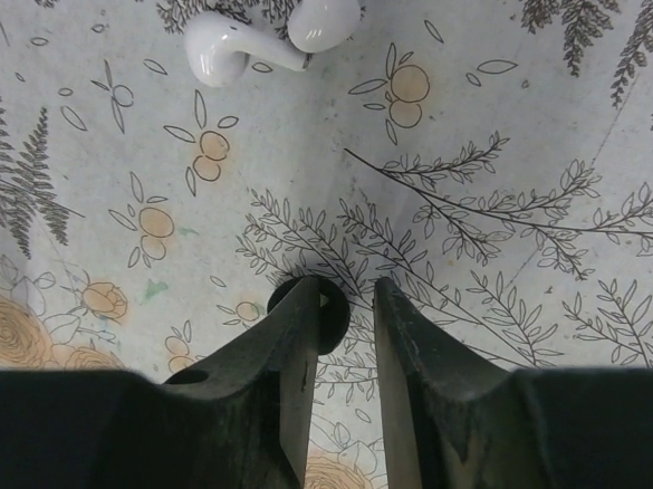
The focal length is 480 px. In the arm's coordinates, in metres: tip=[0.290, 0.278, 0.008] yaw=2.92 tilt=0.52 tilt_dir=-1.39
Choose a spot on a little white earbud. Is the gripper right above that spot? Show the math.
Little white earbud: pixel (220, 37)
Going straight down, the gripper lands at: (349, 277)
Offset right in the image ≈ -0.029 m
Offset up in the image ≈ 0.071 m
Image right, in the arm's axes = (cos(yaw), sin(yaw)) = (cos(2.92), sin(2.92)) = (-0.976, 0.220)
Image up, in the arm's axes = (-sin(yaw), cos(yaw)) = (-0.220, -0.976)
Move = offset right × image right + offset up × image up = -0.029 × (-0.976, 0.220) + 0.071 × (-0.220, -0.976) = (0.013, -0.076) m
New position = tip + move = (0.290, 0.278) + (0.013, -0.076) = (0.303, 0.202) m
Distance to move = √(0.013² + (-0.076)²) = 0.077 m
Lined up (within 0.02 m)? 0.077 ≥ 0.02, so no
